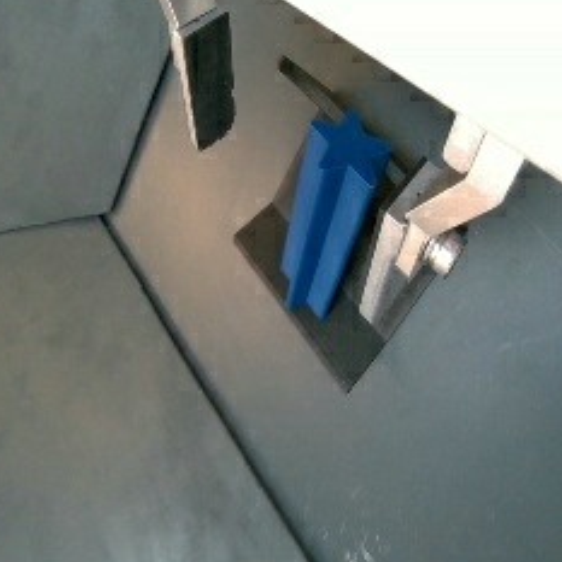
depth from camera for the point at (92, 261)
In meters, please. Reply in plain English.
The point at (92, 261) appears at a camera distance of 0.392 m.
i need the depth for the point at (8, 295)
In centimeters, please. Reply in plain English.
Relative to the camera, the point at (8, 295) sits at a depth of 37.5 cm.
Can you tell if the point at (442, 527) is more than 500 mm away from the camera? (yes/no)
No.
